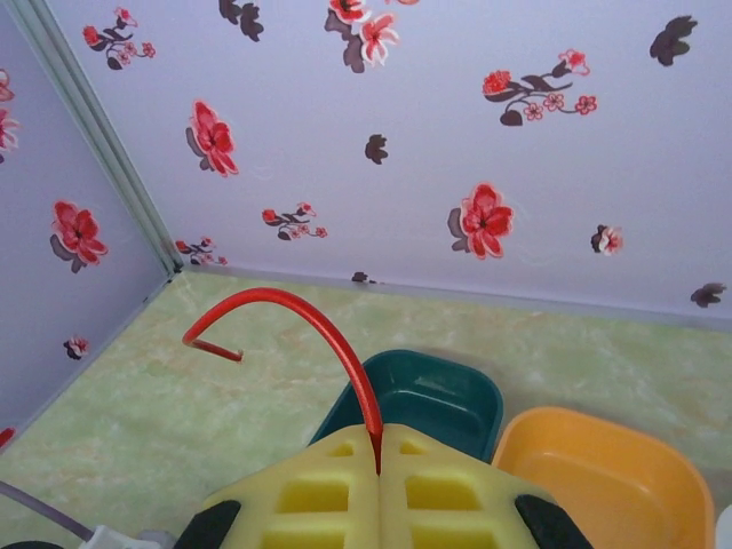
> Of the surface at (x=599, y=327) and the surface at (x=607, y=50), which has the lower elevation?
The surface at (x=599, y=327).
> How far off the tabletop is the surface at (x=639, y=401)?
0.0 inches.
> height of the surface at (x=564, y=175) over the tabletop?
7.3 inches.
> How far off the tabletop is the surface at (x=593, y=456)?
0.9 inches.
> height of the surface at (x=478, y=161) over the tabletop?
7.9 inches.
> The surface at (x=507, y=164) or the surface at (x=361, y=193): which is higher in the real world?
The surface at (x=507, y=164).
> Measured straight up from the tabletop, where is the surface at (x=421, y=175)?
7.1 inches.
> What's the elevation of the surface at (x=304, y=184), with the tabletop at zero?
6.5 inches.
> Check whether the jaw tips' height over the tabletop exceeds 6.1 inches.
Yes.
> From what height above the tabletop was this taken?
18.0 inches.
